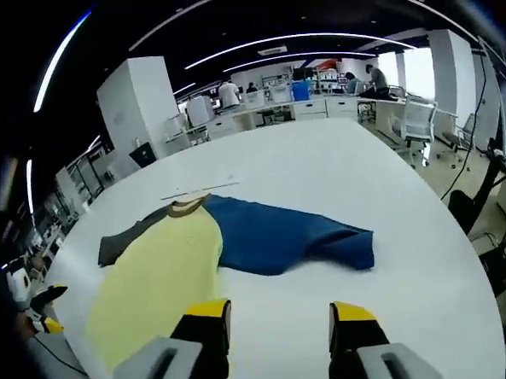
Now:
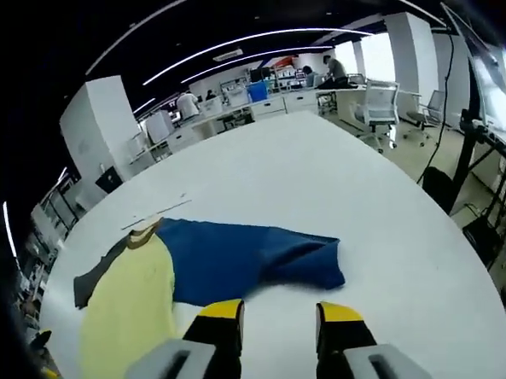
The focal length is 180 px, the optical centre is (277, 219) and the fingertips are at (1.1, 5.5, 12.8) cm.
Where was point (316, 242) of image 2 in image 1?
[353, 231]
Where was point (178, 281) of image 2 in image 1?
[226, 249]
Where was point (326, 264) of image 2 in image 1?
[360, 248]
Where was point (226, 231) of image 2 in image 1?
[274, 213]
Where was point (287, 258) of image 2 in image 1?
[328, 240]
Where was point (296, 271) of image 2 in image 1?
[334, 251]
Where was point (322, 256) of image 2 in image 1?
[358, 242]
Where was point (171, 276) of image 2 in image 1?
[219, 244]
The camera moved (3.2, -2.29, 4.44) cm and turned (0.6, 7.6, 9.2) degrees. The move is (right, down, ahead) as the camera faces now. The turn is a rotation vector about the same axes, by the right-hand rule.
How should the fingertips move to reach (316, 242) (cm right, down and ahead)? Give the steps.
Match in image 1: (353, 231)
Lens distortion: small
Corrected for the turn = (353, 231) rotated by (-0.6, -7.6, -9.2) degrees = (327, 222)
Parallax in y = 222 − 242 = -20 px
Pixels from centre = 222 − 219 = 3 px
Depth = (focal length × move down − pixels from centre × move ahead) ÷ parallax = (180 × (-2.29) − 3 × 4.44) ÷ (-20) = (-412.2 − 13.32) ÷ (-20) = -425.52 ÷ (-20) = 21.3 cm
Right of the camera ≈ 4.6 cm
Down from the camera ≈ 2.9 cm
From the fingertips = (right, down, depth) − fingertips = (4.6, 2.9, 21.3) − (1.1, 5.5, 12.8) = (3.5, -2.6, 8.5) cm
Between the fingers? no
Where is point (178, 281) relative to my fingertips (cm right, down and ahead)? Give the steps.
Match in image 1: (226, 249)
Lens distortion: too large to triangulate
Depth by eye ≈ 22.2 cm
Right of the camera ≈ -14.3 cm
Down from the camera ≈ 9.0 cm
From the fingertips = (right, down, depth) − fingertips = (-14.3, 9.0, 22.2) − (1.1, 5.5, 12.8) = (-15.4, 3.5, 9.4) cm
Between the fingers? no
